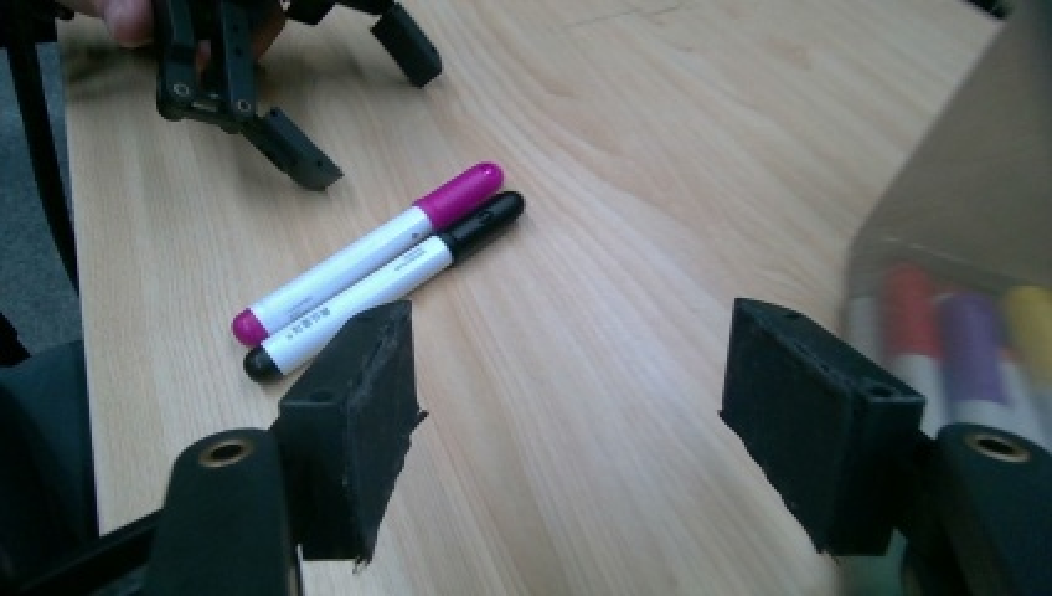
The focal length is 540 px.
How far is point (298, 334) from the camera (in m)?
0.201
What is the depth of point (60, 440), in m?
0.241
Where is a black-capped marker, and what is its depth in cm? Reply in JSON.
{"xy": [296, 341], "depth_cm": 19.9}
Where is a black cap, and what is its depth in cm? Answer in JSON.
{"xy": [472, 232], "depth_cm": 23.4}
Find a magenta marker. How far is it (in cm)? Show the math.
Position in the image: (455, 199)
Endpoints: (237, 333), (499, 172)
Size in pixels = √((499 − 237)² + (333 − 172)²) = 308 px
Real size ≈ 13.0 cm
Depth = focal length × real size / size in pixels = 540 × 13.0 / 308 = 22.8 cm
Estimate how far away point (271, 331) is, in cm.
20.4
